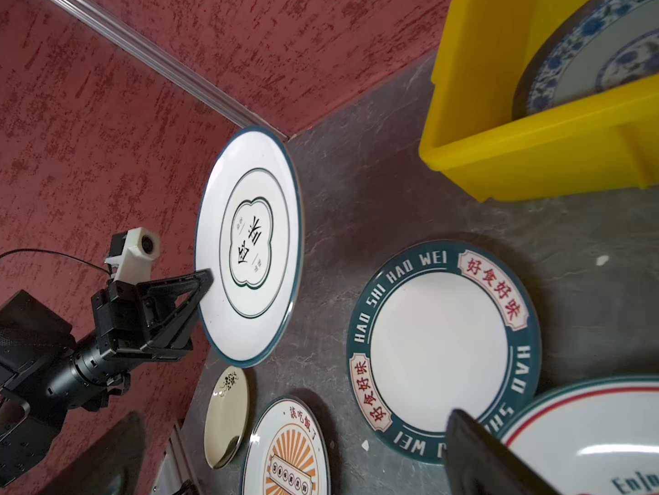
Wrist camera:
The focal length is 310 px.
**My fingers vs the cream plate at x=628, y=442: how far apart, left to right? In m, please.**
0.181 right

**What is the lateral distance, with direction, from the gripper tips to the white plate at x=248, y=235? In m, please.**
0.038 left

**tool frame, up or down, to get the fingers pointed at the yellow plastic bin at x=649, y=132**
up

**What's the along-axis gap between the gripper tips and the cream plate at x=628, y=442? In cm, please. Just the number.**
4.4

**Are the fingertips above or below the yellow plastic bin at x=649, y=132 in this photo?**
below

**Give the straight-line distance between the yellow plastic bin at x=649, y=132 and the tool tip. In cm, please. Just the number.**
22.8

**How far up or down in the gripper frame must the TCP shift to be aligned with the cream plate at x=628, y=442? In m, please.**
0.068 down

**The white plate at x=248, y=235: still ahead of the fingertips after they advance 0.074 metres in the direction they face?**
yes

